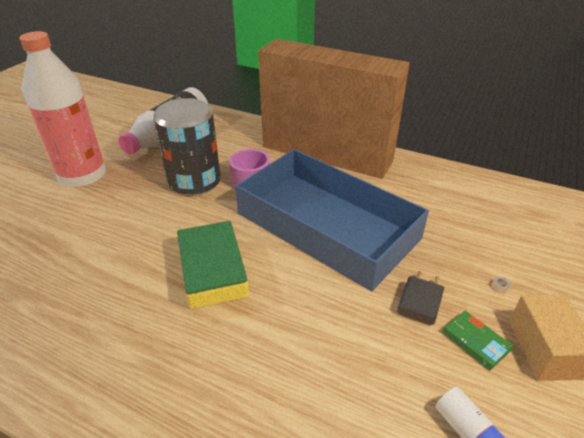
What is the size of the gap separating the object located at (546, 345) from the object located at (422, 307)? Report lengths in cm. 7
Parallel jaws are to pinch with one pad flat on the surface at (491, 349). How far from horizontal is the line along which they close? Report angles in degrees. 90
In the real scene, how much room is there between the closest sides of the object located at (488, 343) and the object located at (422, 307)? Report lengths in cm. 1
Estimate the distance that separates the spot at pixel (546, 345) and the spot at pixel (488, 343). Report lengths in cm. 5
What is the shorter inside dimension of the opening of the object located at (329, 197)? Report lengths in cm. 11
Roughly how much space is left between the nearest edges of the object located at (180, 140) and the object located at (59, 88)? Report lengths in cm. 10
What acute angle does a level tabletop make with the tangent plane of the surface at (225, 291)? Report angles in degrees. 89
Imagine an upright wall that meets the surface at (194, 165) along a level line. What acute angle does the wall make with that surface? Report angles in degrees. 0
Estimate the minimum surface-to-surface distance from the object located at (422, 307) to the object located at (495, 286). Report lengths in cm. 6
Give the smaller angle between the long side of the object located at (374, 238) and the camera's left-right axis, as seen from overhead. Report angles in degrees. 40
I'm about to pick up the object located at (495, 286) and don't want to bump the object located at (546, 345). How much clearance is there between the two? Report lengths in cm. 4
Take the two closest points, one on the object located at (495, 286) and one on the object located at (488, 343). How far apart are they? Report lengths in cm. 5
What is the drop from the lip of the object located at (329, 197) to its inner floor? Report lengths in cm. 4
